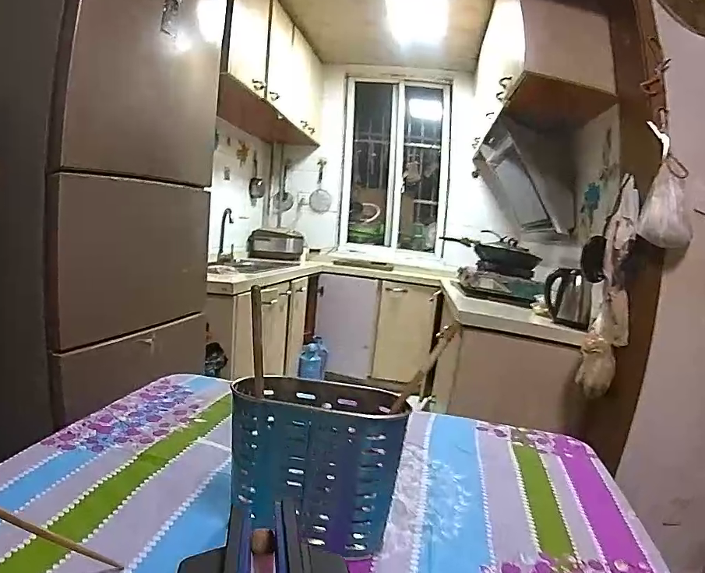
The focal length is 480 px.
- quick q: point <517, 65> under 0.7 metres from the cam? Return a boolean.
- false
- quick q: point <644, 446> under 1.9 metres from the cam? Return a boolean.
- true
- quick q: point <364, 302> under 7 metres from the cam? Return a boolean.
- true
